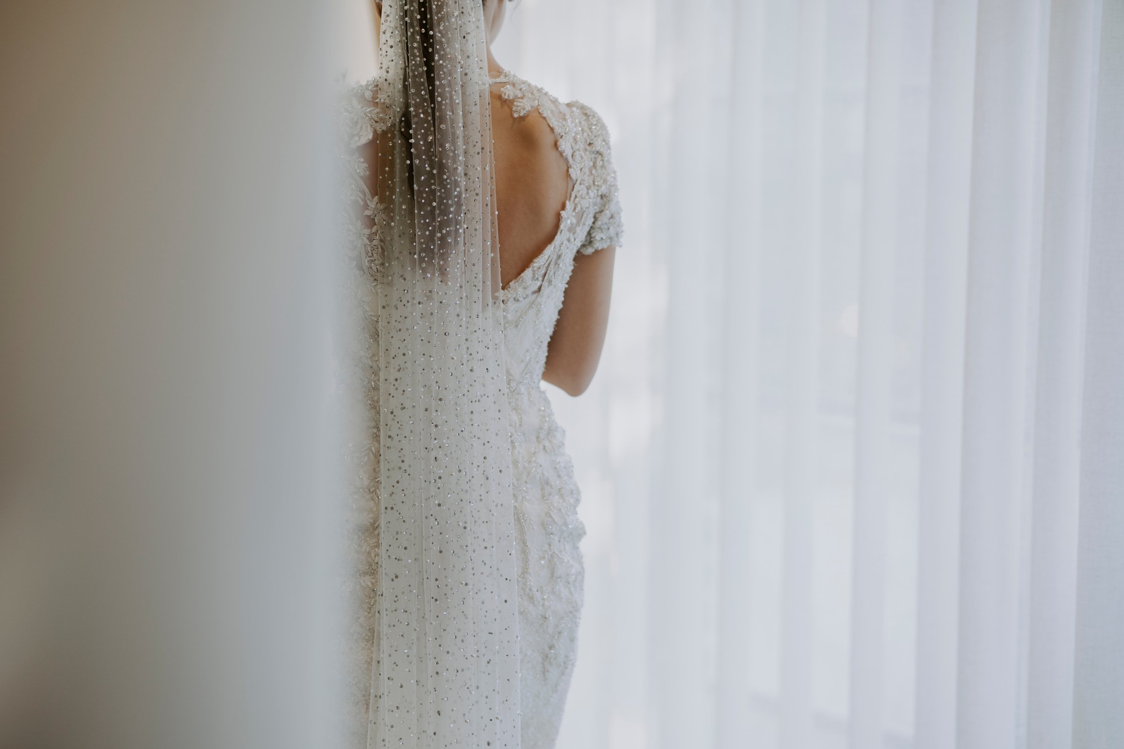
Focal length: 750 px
Input: From where this photo was taken, how far away is the dress bodice seen at (573,227)?
Output: 84.8 cm or so.
Input: From where this photo was taken, how far away is the lace cap sleeve seen at (600,184)?
Output: 86.0 cm or so.
Input: From where this photo was taken, how far away is the surface at (425,339)?
Output: 72.0 cm or so.
Input: From where this photo was taken, how far away is the surface at (945,590)?
Output: 108.8 cm or so.
Input: From where this photo was taken, how far away is the surface at (315,103)?
Output: 71.7 cm or so.
Input: From where this photo was taken, how far away is the surface at (863,29)?
Output: 111.8 cm or so.
Input: In three-dimensional space, how far apart are the dress bodice seen at (573,227) and the lace cap sleeve seen at (600,184)?
Output: 6.2 cm
